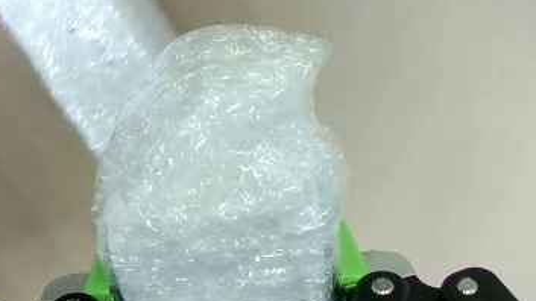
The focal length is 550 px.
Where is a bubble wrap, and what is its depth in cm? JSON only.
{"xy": [222, 180], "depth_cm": 10.6}
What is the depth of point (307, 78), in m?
0.13
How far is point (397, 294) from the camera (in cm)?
10.0
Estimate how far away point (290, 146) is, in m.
0.11
